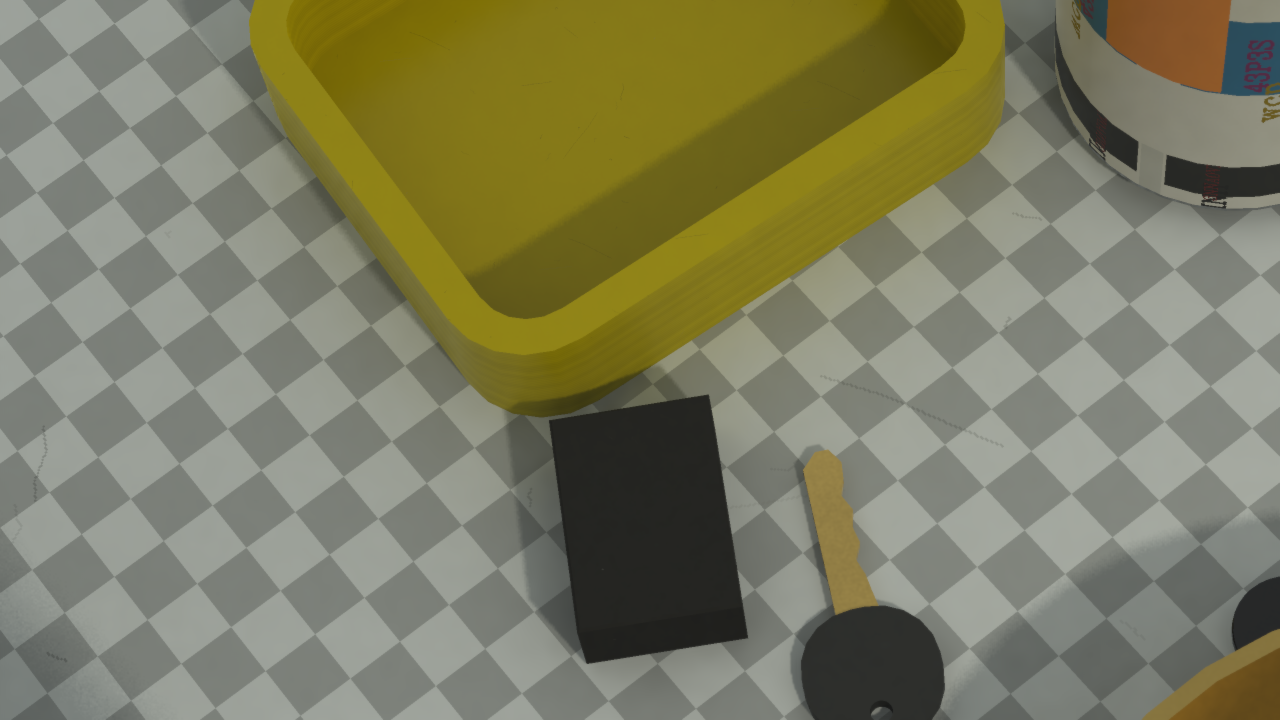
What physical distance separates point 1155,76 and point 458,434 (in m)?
0.142

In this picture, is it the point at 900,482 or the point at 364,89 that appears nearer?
the point at 900,482

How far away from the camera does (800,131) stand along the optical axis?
0.640 meters

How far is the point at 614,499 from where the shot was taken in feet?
1.956

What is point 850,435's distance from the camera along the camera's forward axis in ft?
2.017

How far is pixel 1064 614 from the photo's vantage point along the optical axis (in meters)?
0.595

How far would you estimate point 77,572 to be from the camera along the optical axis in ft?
2.026

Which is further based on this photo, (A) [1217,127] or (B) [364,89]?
(B) [364,89]

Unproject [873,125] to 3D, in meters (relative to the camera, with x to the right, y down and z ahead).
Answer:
(0.042, -0.042, 0.613)

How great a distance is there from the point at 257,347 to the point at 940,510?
132 millimetres

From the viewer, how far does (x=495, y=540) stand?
2.009ft

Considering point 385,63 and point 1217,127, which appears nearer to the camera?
point 1217,127

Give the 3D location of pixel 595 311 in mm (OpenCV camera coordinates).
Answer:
(-8, -9, 602)

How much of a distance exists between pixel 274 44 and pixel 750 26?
92 millimetres

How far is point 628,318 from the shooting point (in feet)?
1.983

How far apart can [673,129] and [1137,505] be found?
11.5 centimetres

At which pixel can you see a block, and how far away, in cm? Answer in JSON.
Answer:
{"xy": [647, 529], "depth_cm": 59.3}

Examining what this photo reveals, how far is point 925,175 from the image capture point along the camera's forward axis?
2.070 feet
